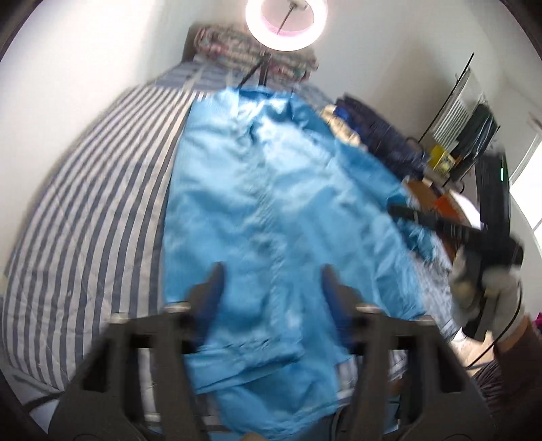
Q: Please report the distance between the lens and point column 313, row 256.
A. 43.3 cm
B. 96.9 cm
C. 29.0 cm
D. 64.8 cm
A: C
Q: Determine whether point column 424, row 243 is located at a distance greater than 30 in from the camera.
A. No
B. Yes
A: A
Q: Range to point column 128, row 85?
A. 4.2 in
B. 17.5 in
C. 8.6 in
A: B
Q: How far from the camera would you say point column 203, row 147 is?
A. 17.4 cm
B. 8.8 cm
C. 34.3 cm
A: C
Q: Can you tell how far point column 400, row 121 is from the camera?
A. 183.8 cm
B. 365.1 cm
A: A
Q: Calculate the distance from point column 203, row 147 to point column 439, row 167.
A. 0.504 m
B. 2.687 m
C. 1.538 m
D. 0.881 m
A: B
